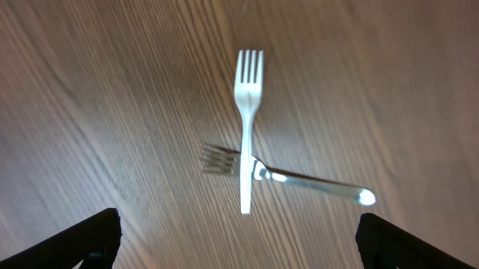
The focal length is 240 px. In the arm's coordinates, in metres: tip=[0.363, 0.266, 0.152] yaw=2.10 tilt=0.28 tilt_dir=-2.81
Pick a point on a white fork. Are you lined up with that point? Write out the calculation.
White fork: pixel (248, 82)
Where the gripper would land: (230, 140)
Offset right in the picture: about 0.018 m
Offset up in the picture: about 0.059 m
Picture right, in the arm's axes = (cos(yaw), sin(yaw)) = (cos(2.10), sin(2.10)) = (-0.505, 0.863)
Picture up, in the arm's axes = (-sin(yaw), cos(yaw)) = (-0.863, -0.505)
Move = offset right * picture right + offset up * picture up = 0.018 * (-0.505, 0.863) + 0.059 * (-0.863, -0.505) = (-0.060, -0.014) m
New position = tip + move = (0.363, 0.266) + (-0.060, -0.014) = (0.303, 0.252) m
Distance to move = sqrt((-0.060)^2 + (-0.014)^2) = 0.062 m
Lined up (within 0.02 m)? 0.062 >= 0.02, so no
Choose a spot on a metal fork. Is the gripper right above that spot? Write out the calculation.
Metal fork: pixel (220, 159)
Where the gripper would land: (230, 140)
Offset right in the picture: about -0.010 m
Offset up in the picture: about -0.021 m
Picture right, in the arm's axes = (cos(yaw), sin(yaw)) = (cos(2.10), sin(2.10)) = (-0.505, 0.863)
Picture up, in the arm's axes = (-sin(yaw), cos(yaw)) = (-0.863, -0.505)
Move = offset right * picture right + offset up * picture up = -0.010 * (-0.505, 0.863) + (-0.021) * (-0.863, -0.505) = (0.023, 0.002) m
New position = tip + move = (0.363, 0.266) + (0.023, 0.002) = (0.386, 0.268) m
Distance to move = sqrt(0.023^2 + 0.002^2) = 0.023 m
Lined up (within 0.02 m)? 0.023 >= 0.02, so no
